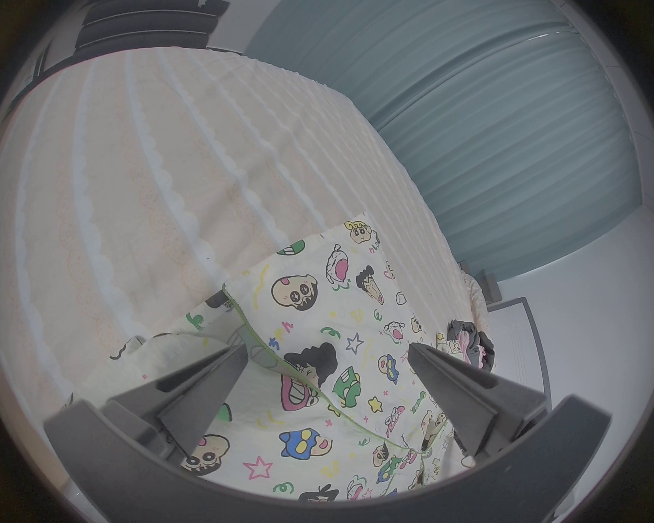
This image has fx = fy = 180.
Is the surface at (481, 233) more in the foreground than the surface at (425, 127)? -> No.
Could you estimate how far the surface at (384, 330) is from the camera? In mm, please. -> About 243 millimetres.
Guess how far the surface at (396, 391) is from the lens. In mm, please. -> About 215 millimetres.
Is the surface at (365, 188) less than 1000 millimetres away from where the picture was taken? -> Yes.
The surface at (367, 196) or the surface at (347, 397), which one's closer? -> The surface at (347, 397).
Estimate how far the surface at (384, 330) lies from the surface at (425, 127) in the physical scene. In mm, please. -> About 1370 millimetres.
How distant is the surface at (396, 391) from the surface at (365, 188)? In mm, please. -> About 417 millimetres.
I'd like to know the distance between the surface at (367, 196) and the surface at (481, 233). In mm, please. -> About 1382 millimetres.
